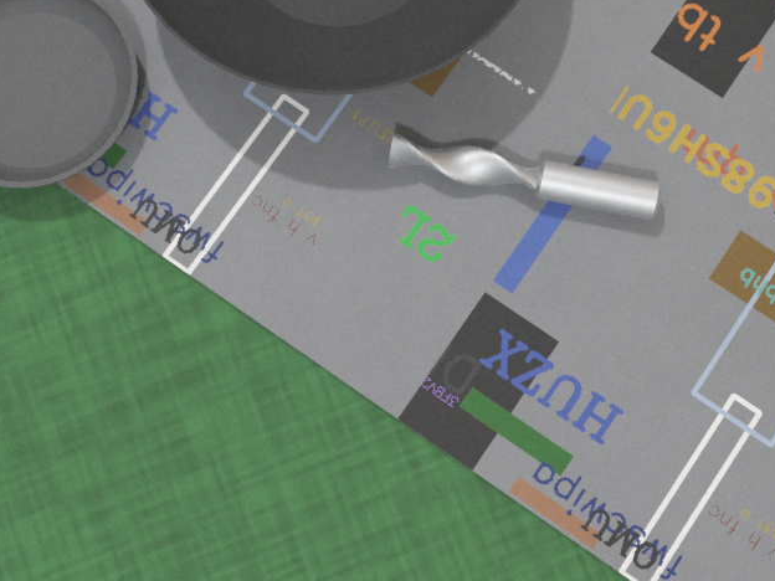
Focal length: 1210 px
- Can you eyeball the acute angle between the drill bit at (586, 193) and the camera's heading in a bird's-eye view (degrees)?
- 74 degrees
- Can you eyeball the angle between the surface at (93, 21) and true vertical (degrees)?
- 50 degrees
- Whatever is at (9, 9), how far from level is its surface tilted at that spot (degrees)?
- 37 degrees
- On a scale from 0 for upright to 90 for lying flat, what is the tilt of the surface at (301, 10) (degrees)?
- 90 degrees
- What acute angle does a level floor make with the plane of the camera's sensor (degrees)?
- 10 degrees
